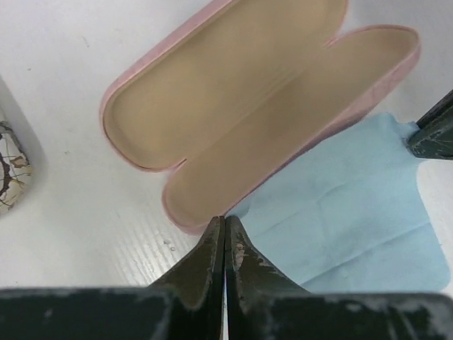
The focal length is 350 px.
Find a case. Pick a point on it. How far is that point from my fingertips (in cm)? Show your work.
Where the fingertips would meet: pixel (225, 224), depth ≈ 14.9 cm
Case: pixel (253, 82), depth ≈ 20.9 cm
Forward = object depth − fingertip depth = 20.9 − 14.9 = 6.0 cm
Right of the fingertips ≈ 1.6 cm
Down from the fingertips ≈ -7.8 cm
Total distance = √(forward² + right² + down²) = √(6.0² + 1.6² + (-7.8)²) = 10.0 cm
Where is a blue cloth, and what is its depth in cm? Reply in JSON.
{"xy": [340, 220], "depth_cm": 20.2}
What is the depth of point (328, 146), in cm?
17.6
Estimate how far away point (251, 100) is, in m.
0.207
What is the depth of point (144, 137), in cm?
19.4
